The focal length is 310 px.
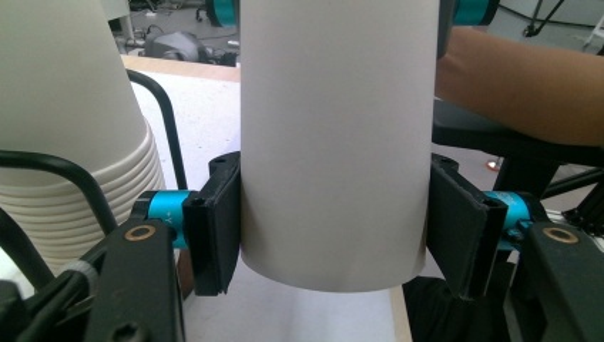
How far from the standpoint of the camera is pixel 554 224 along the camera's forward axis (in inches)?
2.74

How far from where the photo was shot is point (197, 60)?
6.076ft

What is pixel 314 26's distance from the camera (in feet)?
0.227

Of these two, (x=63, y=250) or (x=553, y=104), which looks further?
(x=553, y=104)

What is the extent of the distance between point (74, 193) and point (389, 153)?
13.0cm

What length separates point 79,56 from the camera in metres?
0.116

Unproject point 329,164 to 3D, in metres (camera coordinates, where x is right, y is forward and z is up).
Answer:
(0.007, 0.076, 0.001)

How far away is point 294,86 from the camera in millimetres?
74

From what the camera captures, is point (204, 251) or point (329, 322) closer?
point (204, 251)

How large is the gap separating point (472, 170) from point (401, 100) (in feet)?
6.078

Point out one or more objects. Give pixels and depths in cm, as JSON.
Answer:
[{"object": "cup wall", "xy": [335, 143], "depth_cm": 7.4}]

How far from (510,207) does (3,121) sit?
0.164m

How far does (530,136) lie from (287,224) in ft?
1.114

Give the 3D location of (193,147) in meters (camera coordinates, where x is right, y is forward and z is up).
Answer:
(-0.124, 0.351, 0.026)

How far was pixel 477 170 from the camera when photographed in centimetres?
169.4

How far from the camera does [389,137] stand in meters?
0.076

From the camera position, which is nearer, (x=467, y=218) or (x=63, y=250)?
(x=467, y=218)

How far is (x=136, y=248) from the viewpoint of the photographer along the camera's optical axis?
64mm
